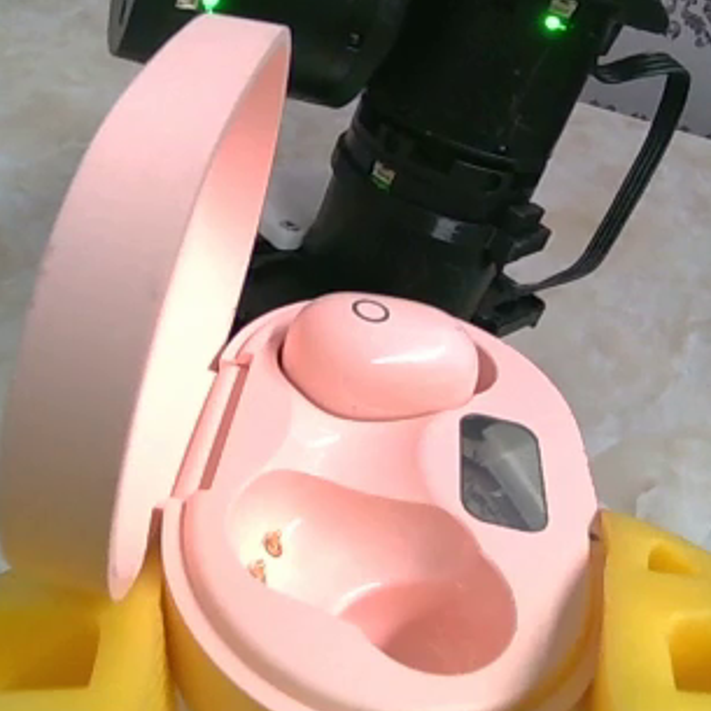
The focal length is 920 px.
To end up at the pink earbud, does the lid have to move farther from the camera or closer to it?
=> Farther.
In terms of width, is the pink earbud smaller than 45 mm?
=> Yes.
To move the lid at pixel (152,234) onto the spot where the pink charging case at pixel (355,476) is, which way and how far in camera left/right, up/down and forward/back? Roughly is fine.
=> Right by 14 mm, down by 22 mm, forward by 21 mm.
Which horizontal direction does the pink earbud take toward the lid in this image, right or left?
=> Left.
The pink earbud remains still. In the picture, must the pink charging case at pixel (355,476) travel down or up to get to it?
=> Up.
